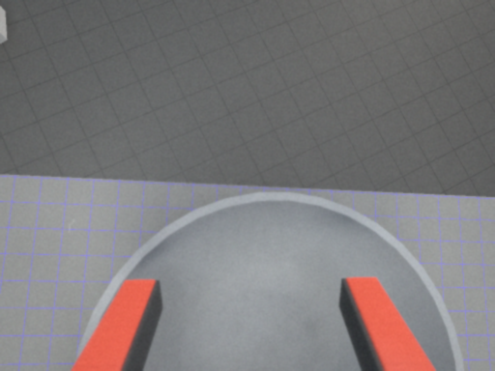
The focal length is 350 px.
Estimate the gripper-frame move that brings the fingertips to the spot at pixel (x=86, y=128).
7.7 cm to the left, then 3.4 cm up, then 7.5 cm forward
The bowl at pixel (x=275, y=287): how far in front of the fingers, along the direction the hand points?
4.3 cm
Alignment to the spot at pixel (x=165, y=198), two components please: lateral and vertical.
3.9 cm to the left, then 0.4 cm up
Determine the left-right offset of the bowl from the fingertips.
1.2 cm to the right
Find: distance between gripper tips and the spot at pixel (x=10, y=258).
11.4 cm
